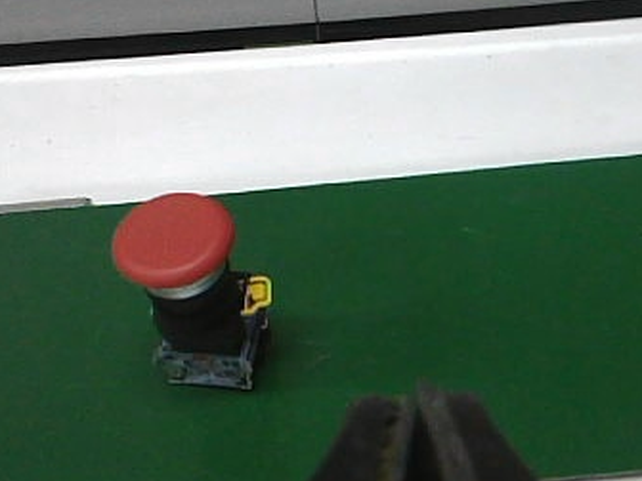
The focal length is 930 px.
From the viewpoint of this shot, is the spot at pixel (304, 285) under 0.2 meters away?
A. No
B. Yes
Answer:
A.
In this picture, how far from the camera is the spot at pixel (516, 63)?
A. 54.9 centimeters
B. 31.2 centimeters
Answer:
A.
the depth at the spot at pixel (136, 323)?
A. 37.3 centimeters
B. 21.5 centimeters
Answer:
A.
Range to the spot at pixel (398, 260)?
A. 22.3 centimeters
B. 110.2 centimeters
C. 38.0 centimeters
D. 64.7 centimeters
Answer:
C.
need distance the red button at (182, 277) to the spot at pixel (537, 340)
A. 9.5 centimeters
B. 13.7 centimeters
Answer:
B.
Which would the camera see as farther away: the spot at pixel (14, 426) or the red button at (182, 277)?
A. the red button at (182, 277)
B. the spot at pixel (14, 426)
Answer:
B.
